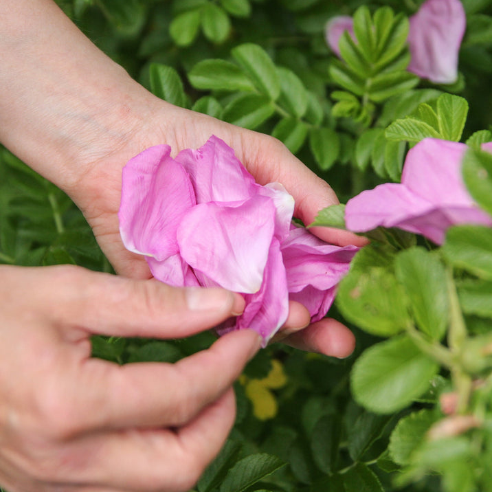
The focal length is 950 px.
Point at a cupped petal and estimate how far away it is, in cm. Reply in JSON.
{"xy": [154, 203], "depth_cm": 44.7}
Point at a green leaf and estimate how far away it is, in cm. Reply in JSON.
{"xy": [425, 289], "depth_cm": 33.9}
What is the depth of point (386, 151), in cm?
49.4
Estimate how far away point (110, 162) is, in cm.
53.3
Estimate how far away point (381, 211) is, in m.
0.365
